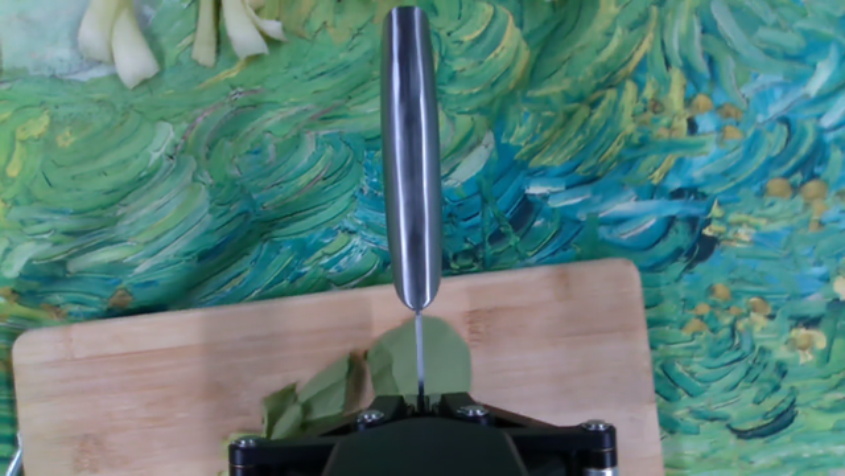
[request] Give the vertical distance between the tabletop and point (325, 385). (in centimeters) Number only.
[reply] 2.1
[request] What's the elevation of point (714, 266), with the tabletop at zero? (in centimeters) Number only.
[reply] 0.0
